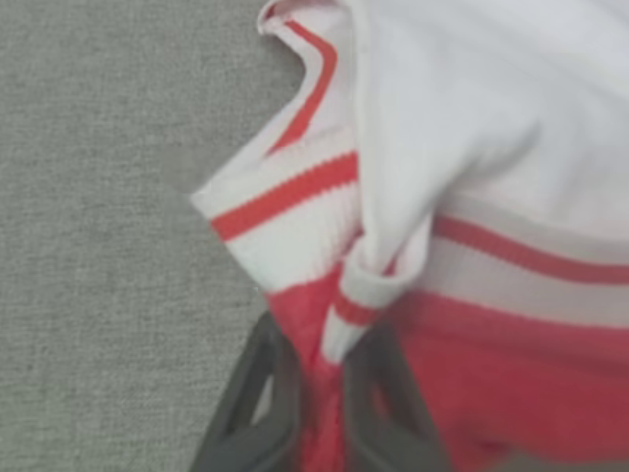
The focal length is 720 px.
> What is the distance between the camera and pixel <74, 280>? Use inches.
around 7.5 in
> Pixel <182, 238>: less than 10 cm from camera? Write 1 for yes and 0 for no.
0
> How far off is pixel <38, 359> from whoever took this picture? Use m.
around 0.180 m
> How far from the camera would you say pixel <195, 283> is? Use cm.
around 18.6 cm
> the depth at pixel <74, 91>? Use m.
around 0.233 m
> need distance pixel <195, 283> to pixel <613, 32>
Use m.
around 0.114 m
